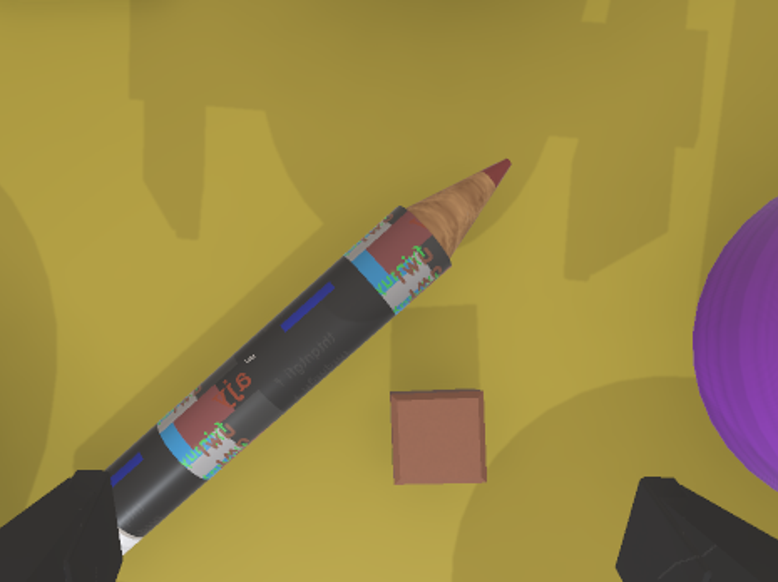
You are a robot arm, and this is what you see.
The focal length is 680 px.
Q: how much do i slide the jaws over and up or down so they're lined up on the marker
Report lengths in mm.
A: Left 14 millimeters and up 7 millimeters.
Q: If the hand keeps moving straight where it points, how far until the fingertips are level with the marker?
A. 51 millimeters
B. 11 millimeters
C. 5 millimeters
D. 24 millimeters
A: A.
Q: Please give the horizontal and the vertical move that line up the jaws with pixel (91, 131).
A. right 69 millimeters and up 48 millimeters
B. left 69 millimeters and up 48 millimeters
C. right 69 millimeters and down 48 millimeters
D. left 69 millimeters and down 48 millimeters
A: B.
